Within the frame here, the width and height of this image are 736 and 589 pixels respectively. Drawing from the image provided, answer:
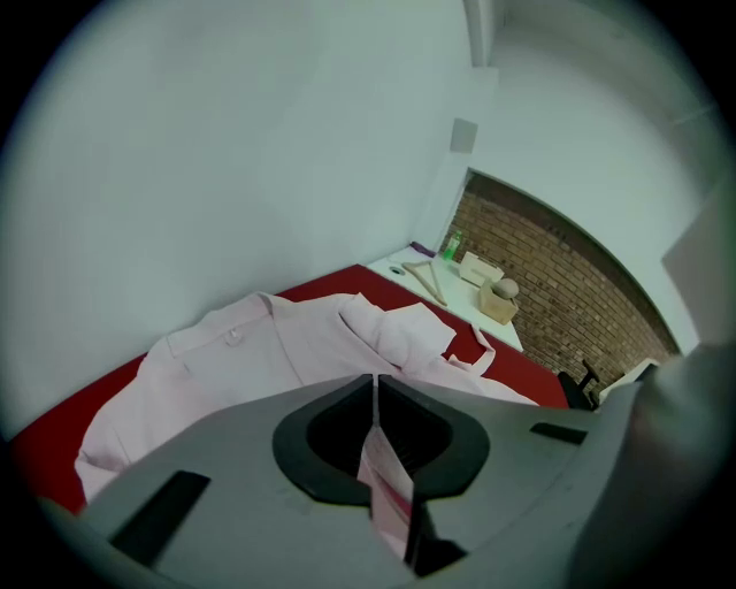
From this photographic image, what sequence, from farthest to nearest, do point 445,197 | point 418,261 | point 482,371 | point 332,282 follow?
point 445,197 > point 418,261 > point 332,282 > point 482,371

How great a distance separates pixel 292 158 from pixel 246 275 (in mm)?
207

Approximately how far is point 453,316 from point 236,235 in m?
0.533

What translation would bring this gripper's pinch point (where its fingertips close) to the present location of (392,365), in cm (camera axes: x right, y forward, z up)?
(2.4, 15.0, -6.2)

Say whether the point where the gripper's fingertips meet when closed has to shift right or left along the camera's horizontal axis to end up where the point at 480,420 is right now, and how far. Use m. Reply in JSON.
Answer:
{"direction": "right", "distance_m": 0.034}

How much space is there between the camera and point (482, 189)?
1.043 metres

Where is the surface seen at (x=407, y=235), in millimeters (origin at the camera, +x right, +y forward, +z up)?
(207, 988, 335)

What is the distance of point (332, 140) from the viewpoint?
0.857 feet

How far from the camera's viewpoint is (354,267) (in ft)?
1.804

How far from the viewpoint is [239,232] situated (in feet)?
0.698

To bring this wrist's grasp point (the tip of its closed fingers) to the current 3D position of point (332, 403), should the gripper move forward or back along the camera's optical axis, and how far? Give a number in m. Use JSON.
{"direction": "back", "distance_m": 0.038}

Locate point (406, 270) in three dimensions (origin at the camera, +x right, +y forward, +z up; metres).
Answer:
(0.131, 0.663, 0.081)

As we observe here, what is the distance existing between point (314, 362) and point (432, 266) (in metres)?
0.750

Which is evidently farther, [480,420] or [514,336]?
[514,336]

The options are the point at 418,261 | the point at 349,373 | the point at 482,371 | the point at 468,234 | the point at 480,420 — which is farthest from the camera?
the point at 468,234

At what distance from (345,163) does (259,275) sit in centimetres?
29.0

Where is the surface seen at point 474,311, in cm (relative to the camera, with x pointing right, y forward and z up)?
(35.6, 55.7, -6.8)

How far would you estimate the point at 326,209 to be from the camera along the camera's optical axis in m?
0.350

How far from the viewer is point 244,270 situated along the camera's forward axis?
24.8cm

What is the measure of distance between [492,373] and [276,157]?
57.3 centimetres

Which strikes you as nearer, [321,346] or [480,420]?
[480,420]

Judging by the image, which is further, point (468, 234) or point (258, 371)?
point (468, 234)

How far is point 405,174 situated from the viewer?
587 mm

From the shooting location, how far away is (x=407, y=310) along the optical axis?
0.424 meters

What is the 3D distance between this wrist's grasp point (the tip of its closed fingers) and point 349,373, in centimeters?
14.1

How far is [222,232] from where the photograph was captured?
189 mm

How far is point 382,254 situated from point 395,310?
0.418m
